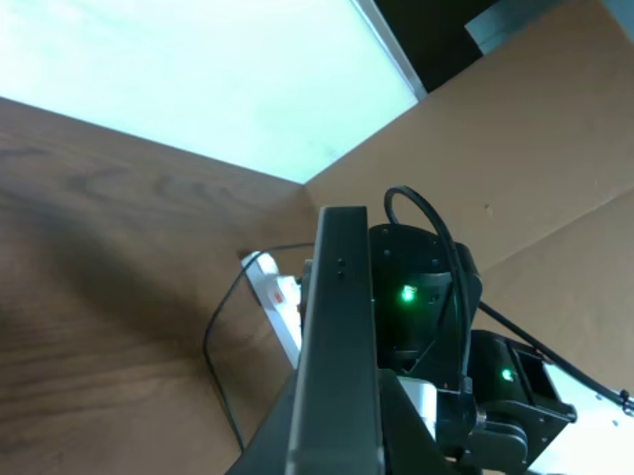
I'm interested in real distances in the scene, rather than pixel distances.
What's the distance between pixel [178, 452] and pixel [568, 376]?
14.2 inches

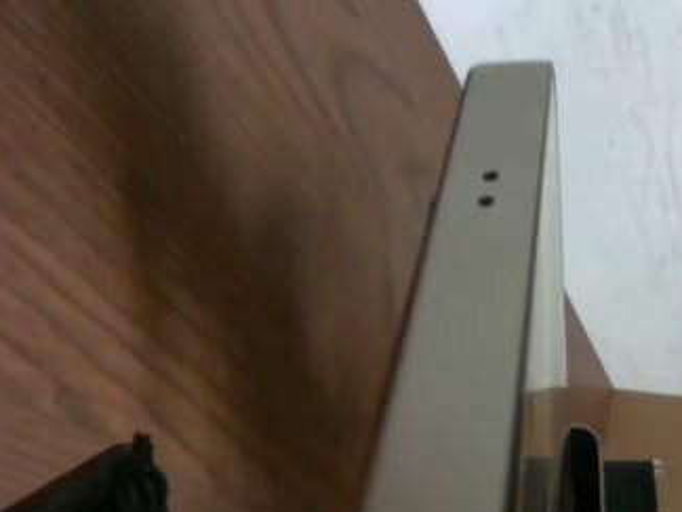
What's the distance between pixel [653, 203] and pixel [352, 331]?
13.3 inches

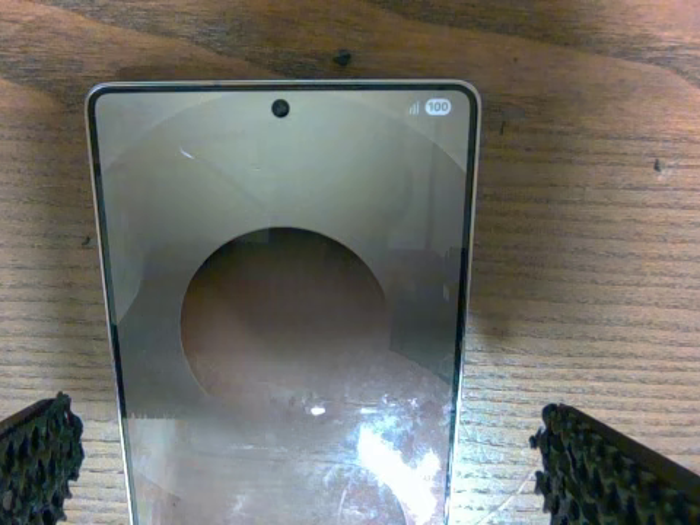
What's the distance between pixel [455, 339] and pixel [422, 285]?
0.6 inches

